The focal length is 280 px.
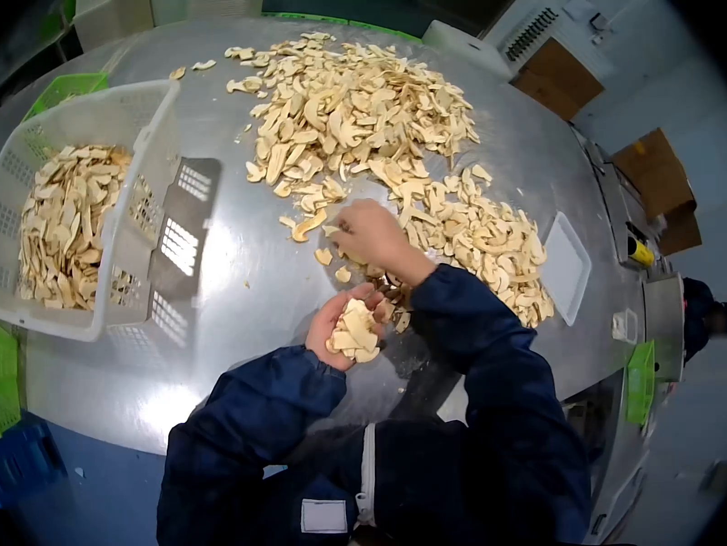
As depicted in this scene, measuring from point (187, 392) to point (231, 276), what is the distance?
191mm

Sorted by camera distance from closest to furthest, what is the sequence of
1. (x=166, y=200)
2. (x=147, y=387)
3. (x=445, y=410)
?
(x=147, y=387) < (x=166, y=200) < (x=445, y=410)

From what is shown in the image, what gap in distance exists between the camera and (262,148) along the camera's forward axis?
424 mm

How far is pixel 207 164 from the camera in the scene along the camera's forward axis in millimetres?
408

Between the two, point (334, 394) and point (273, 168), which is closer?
point (334, 394)

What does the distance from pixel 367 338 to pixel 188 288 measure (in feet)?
0.90

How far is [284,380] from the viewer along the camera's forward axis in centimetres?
31.4

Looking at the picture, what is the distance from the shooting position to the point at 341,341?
35.6cm

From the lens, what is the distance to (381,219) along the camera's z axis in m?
0.37

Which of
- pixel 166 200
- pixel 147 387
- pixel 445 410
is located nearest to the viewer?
pixel 147 387

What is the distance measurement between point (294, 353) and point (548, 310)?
1.914 feet

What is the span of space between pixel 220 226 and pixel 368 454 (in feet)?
1.24

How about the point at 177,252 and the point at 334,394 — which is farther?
the point at 177,252

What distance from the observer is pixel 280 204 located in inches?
16.88

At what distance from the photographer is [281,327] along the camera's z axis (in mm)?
391

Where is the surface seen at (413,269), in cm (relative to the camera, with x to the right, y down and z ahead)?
(6.3, -0.4, 35.5)

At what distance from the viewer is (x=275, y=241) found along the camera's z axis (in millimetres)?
414

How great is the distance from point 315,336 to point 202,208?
0.28 meters

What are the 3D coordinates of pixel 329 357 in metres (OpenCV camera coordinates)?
(-0.044, 0.111, 0.354)

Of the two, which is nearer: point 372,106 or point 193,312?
point 193,312

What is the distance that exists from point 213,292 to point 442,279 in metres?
0.32

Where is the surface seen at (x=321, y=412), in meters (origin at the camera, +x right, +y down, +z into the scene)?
(-0.052, 0.176, 0.320)

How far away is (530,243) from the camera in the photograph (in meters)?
0.54
